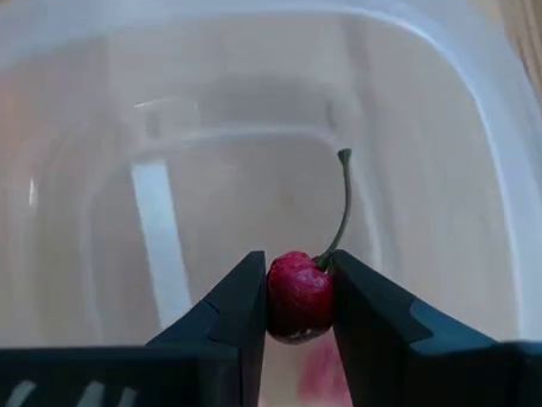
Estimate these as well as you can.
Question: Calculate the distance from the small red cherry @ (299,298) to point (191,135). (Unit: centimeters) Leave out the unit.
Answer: 7.5

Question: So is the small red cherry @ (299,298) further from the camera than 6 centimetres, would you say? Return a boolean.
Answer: True

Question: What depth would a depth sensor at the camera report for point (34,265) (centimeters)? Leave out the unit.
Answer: 13.8

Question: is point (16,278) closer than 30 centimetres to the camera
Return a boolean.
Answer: True

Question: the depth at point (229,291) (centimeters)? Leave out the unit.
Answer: 8.0

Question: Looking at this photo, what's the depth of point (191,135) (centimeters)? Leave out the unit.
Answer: 14.0

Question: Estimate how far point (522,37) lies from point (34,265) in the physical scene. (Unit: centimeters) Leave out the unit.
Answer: 19.9

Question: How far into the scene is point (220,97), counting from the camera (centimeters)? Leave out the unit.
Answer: 14.0

